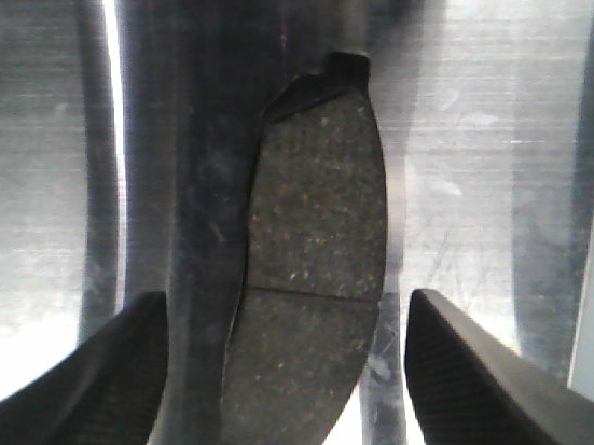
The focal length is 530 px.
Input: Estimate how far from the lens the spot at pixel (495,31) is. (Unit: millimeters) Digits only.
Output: 131
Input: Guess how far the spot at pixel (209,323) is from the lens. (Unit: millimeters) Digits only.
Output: 147
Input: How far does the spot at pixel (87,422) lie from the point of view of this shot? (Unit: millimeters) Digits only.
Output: 75
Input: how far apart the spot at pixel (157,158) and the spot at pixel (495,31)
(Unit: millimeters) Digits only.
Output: 89
